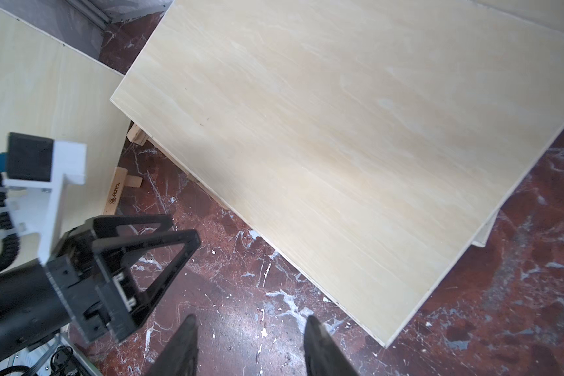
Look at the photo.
1. from the fingertips, is the thin wooden board at (364, 120) under 50 cm away
Yep.
